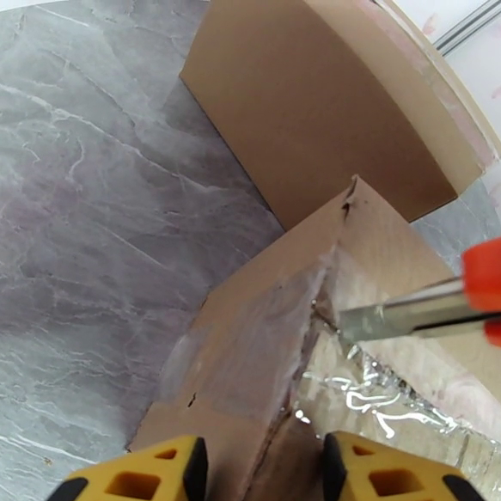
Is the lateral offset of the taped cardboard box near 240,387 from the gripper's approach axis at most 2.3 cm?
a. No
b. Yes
b.
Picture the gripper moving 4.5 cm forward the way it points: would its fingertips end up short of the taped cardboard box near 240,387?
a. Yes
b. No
b.
